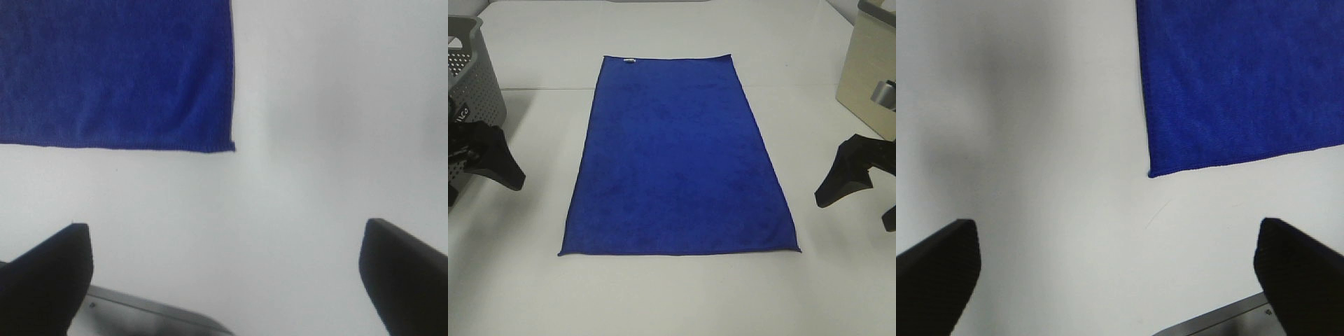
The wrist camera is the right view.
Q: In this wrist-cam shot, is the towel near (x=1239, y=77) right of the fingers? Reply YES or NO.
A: YES
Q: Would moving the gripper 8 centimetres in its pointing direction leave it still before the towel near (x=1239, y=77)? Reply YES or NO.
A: YES
